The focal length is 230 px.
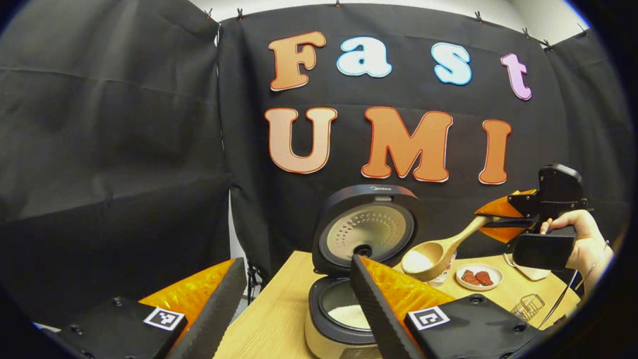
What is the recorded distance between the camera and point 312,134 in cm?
84.5

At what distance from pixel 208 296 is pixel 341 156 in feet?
2.578

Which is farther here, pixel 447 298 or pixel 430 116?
pixel 430 116

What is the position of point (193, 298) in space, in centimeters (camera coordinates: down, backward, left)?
(7.1, -8.6, 6.0)

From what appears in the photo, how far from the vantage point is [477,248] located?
798 millimetres

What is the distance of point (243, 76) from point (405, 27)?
0.767m

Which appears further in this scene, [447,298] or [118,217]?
[118,217]

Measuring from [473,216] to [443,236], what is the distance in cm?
16.4

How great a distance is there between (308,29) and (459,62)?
66.8cm

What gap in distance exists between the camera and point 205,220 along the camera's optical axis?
2.779 ft

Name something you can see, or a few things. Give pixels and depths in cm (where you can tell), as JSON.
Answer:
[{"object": "wooden table", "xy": [265, 345]}, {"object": "rice cooker", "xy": [336, 323], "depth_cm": 30.9}, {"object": "wooden spoon", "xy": [435, 253], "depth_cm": 30.8}]

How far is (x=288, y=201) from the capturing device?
94.0cm

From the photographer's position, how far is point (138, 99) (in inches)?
18.80

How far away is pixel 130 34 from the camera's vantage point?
1.170 feet

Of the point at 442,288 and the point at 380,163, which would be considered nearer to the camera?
the point at 442,288

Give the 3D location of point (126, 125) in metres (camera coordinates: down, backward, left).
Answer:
(-0.166, -0.455, 0.548)

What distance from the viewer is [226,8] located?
0.764m

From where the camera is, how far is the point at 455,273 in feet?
2.253
